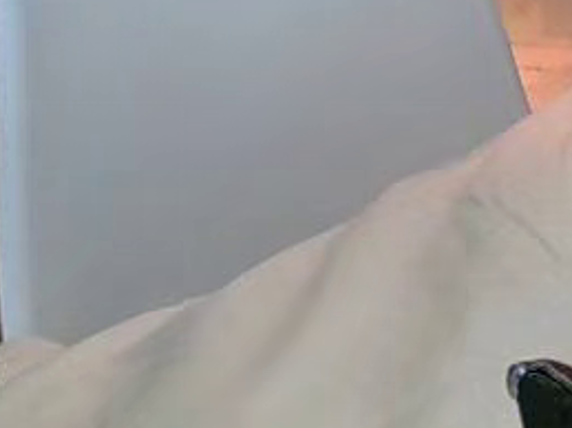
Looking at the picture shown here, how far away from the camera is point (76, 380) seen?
1.038ft

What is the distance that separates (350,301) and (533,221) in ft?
0.24

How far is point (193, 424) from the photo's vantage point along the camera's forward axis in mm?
282

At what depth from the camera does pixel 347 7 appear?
1.714 feet

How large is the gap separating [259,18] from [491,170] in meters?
0.18

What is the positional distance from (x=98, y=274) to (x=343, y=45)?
0.20 m

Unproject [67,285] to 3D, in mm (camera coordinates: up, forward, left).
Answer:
(-34, 423, 105)

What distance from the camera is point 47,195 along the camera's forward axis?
0.42m

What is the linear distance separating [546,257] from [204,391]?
12.6 cm

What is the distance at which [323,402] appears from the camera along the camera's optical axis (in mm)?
281

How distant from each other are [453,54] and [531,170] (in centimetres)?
20.7

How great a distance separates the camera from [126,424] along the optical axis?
0.29m

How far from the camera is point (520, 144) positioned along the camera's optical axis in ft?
1.25

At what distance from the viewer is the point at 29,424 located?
0.30 m

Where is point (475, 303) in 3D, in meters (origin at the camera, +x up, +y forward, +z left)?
(-0.030, 0.308, -0.063)

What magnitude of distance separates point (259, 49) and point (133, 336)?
0.21 m

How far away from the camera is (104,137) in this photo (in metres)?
0.44

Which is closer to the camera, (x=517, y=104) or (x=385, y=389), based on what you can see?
(x=385, y=389)

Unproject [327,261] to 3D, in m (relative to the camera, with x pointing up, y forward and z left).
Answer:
(-0.018, 0.344, -0.015)
